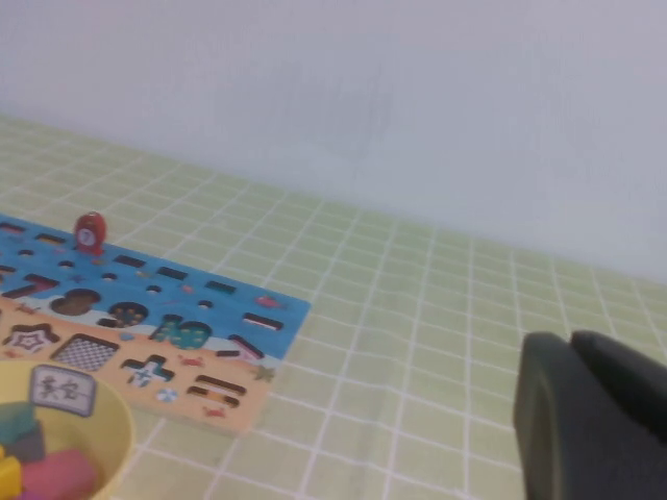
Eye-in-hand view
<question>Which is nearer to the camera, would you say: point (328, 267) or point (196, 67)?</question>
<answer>Point (328, 267)</answer>
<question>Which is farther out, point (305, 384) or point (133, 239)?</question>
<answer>Point (133, 239)</answer>
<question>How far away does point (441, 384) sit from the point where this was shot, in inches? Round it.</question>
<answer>18 inches</answer>
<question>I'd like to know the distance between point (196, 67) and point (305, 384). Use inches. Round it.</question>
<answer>17 inches</answer>
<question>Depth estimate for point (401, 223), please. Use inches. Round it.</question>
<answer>29 inches</answer>
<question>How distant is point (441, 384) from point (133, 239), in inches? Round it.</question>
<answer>12 inches</answer>
